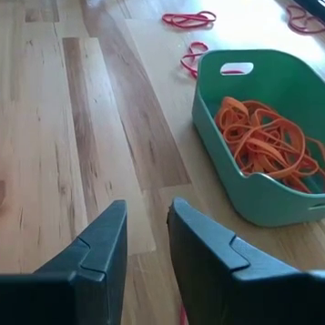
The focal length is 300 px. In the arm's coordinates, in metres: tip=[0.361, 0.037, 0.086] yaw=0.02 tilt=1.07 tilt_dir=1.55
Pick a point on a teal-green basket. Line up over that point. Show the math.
Teal-green basket: pixel (286, 144)
Going straight down, the gripper lands at: (128, 292)
Offset right in the picture ≈ 0.126 m
Offset up in the picture ≈ 0.108 m
Picture right, in the arm's axes = (cos(yaw), sin(yaw)) = (cos(0.02), sin(0.02)) = (1.000, 0.020)
Picture up, in the arm's axes = (-sin(yaw), cos(yaw)) = (-0.020, 1.000)
Move = offset right · picture right + offset up · picture up = 0.126 · (1.000, 0.020) + 0.108 · (-0.020, 1.000) = (0.124, 0.111) m
Target = tip + move = (0.361, 0.037) + (0.124, 0.111) = (0.485, 0.148) m
Length of the move = √(0.124² + 0.111²) = 0.166 m
Already lined up (within 0.02 m)? 0.166 ≥ 0.02, so no
